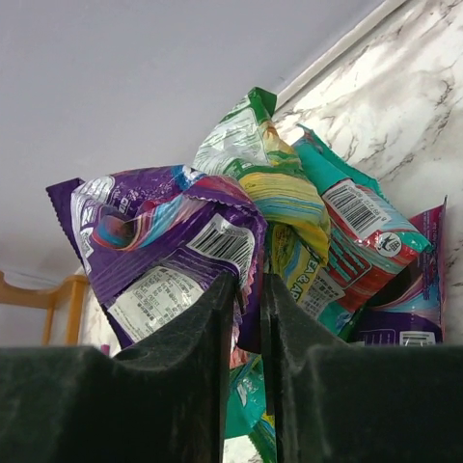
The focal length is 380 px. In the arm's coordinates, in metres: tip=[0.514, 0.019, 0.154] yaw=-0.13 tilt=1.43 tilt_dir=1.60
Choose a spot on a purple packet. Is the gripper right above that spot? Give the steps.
Purple packet: at (154, 231)
Where the gripper would land: (388, 321)
Gap right in the image ~ -0.022 m
Gap up in the image ~ 0.018 m
Image right, in the arm's axes = (cos(yaw), sin(yaw)) = (cos(-0.13), sin(-0.13)) = (0.992, -0.130)
Image up, in the arm's axes = (-sin(yaw), cos(yaw)) = (0.130, 0.992)
Move = gap right * image right + gap up * image up = -0.022 * (0.992, -0.130) + 0.018 * (0.130, 0.992) = (-0.019, 0.021) m
Goal = tip + move = (0.514, 0.019) + (-0.019, 0.021) = (0.495, 0.040) m
Distance to move = sqrt((-0.019)**2 + 0.021**2) = 0.028 m
Lined up (within 0.02 m)? 0.028 >= 0.02, so no
